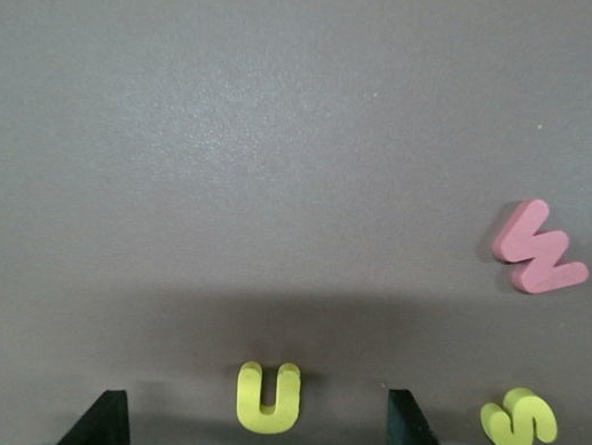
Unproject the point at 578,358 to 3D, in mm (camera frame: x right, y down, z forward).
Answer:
(109, 52, 171)

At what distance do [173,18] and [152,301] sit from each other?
0.11 metres

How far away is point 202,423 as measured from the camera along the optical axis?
0.17 m

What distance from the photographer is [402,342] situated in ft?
0.56

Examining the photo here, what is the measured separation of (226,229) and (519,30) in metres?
0.13

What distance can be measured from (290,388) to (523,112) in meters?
0.14

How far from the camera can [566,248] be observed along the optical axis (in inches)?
6.42

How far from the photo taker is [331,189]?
0.552 ft

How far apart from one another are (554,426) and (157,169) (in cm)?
17.6

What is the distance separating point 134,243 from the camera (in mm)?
166

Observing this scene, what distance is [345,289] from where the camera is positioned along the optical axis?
0.17 metres

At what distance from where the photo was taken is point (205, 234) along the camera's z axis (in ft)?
0.55

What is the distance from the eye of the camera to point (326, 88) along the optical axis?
168 mm

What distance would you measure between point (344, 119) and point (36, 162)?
11.7cm

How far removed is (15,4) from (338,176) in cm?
13.7

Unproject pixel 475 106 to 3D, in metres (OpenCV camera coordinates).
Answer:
(0.068, -0.044, 0.169)

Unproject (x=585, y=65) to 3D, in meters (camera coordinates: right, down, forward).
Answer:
(0.110, -0.059, 0.170)

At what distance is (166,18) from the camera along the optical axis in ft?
0.55
